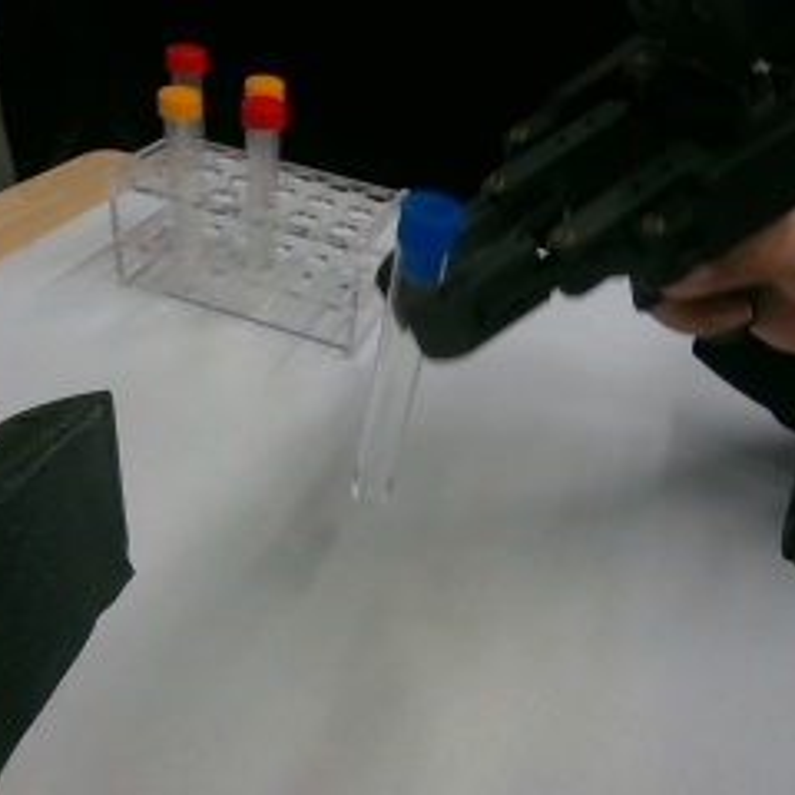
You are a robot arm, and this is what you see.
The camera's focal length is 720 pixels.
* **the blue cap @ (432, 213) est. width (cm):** 1.5
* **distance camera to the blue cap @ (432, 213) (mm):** 189
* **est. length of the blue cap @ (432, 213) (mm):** 26
